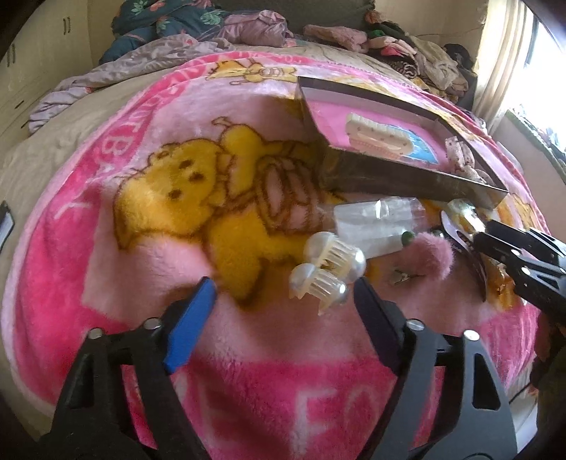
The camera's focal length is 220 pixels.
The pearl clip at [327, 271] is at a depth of 11.3cm.
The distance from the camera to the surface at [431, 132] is 32.5cm.
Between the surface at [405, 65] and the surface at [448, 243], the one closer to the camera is the surface at [448, 243].
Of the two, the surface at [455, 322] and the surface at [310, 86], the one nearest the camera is the surface at [455, 322].
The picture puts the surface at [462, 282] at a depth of 14.1cm.
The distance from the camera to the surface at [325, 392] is 9.5cm.
